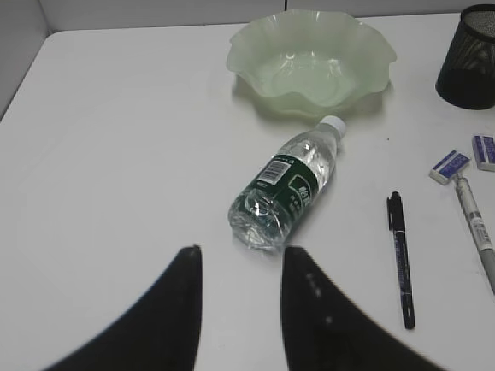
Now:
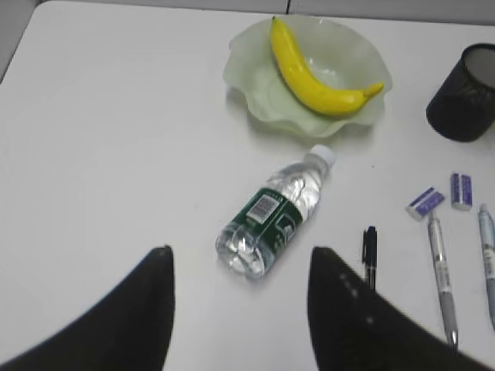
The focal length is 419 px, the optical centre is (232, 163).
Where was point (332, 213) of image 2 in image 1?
[351, 184]
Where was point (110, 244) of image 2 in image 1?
[120, 230]
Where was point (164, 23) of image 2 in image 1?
[167, 38]
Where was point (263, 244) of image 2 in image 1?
[278, 203]
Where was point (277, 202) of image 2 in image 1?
[289, 165]
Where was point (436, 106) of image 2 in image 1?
[444, 77]
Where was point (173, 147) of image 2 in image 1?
[180, 138]
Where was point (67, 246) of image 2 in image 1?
[75, 235]
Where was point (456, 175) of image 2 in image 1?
[477, 137]
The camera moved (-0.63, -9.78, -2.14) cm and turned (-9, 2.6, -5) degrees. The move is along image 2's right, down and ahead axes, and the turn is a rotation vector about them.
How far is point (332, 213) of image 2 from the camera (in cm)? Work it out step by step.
Same point in image 1: (351, 184)
Lens distortion: small
With the camera's turn undone = (351, 184) rotated by (9, -2.6, 5) degrees = (332, 128)
Shift in y = 128 − 213 = -85 px
Pixels from centre = 128 − 163 = -35 px
Depth = (focal length × move down − pixels from centre × move ahead) ÷ shift = (419 × (-9.78) − (-35) × (-2.14)) ÷ (-85) = (-4097.82 − 74.9) ÷ (-85) = -4172.72 ÷ (-85) = 49.1 cm
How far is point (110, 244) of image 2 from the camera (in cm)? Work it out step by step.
Same point in image 1: (120, 230)
Lens distortion: small
With the camera's turn undone = (120, 230) rotated by (9, -2.6, 5) degrees = (98, 153)
Shift in y = 153 − 244 = -91 px
Pixels from centre = 153 − 163 = -10 px
Depth = (focal length × move down − pixels from centre × move ahead) ÷ shift = (419 × (-9.78) − (-10) × (-2.14)) ÷ (-91) = (-4097.82 − 21.4) ÷ (-91) = -4119.22 ÷ (-91) = 45.3 cm
